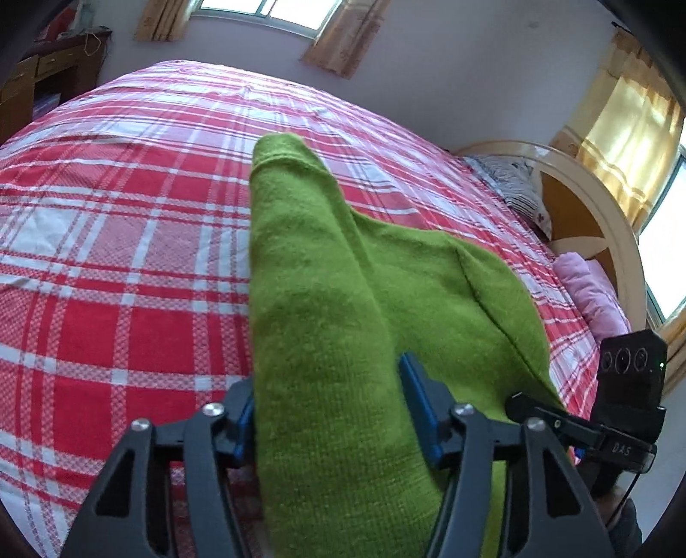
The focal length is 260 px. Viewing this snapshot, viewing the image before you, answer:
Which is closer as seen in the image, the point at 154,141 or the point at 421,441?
the point at 421,441

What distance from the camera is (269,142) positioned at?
0.521 feet

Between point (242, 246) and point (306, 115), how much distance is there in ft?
1.451

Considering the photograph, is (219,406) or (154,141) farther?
(154,141)

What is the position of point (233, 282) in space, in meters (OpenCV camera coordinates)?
(-0.056, -0.005, 0.139)

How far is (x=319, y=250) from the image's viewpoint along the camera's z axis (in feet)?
0.356

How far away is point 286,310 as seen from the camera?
90 mm

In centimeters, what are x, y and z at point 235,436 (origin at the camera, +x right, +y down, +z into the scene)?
(-3.1, 4.5, 6.9)

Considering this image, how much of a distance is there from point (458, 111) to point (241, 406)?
2500 millimetres

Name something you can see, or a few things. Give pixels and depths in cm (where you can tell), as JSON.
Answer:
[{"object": "green knit sweater", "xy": [326, 275], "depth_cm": 10.0}, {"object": "striped pillow", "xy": [510, 180], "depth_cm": 106.3}, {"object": "pink pillow", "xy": [596, 296]}, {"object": "rounded headboard", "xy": [600, 223]}]

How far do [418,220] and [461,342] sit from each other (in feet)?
0.631

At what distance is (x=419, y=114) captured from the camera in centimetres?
174.6

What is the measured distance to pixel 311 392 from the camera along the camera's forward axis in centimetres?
7.6

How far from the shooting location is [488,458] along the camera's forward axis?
0.051 m

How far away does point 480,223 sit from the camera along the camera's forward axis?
18.48 inches

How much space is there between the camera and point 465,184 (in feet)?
2.453

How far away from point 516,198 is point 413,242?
1.209m

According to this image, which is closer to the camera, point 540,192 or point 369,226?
point 369,226
